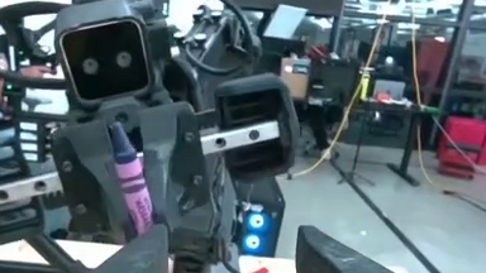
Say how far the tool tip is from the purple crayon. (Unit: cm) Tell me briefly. Something like 6.0 cm.
